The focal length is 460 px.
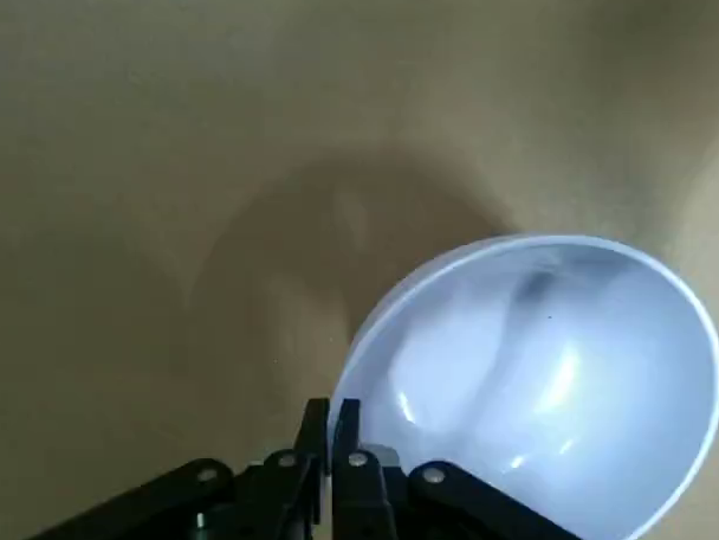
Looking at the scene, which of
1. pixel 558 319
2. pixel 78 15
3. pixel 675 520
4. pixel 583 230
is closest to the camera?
pixel 78 15

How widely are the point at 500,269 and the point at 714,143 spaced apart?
12.7cm

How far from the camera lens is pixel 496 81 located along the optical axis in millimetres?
173

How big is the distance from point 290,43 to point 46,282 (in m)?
0.122

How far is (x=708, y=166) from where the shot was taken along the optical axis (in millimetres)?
203

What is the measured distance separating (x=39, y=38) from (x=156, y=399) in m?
0.135

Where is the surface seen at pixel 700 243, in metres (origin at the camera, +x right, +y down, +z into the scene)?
(0.161, -0.013, 0.215)

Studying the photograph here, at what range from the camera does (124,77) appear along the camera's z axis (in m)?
0.150

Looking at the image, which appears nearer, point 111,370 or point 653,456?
point 653,456

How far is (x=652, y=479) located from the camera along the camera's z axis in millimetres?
159

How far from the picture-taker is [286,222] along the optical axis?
0.575 ft

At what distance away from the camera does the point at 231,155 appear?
164 mm

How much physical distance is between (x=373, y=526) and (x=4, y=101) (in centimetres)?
16.6

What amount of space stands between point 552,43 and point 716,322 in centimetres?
15.7

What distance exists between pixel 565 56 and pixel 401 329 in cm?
12.2

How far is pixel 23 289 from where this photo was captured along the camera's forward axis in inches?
6.49

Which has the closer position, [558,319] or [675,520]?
[558,319]

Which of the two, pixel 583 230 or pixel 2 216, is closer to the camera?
pixel 2 216

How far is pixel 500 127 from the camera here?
0.179 meters

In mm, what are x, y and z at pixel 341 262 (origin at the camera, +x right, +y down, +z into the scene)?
(-7, -3, 185)

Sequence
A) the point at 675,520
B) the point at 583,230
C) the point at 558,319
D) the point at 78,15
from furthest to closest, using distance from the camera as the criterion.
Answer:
the point at 675,520 > the point at 583,230 > the point at 558,319 > the point at 78,15

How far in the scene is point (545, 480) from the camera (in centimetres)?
17.6

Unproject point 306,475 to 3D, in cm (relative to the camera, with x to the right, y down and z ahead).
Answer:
(-1.3, 4.9, 10.9)
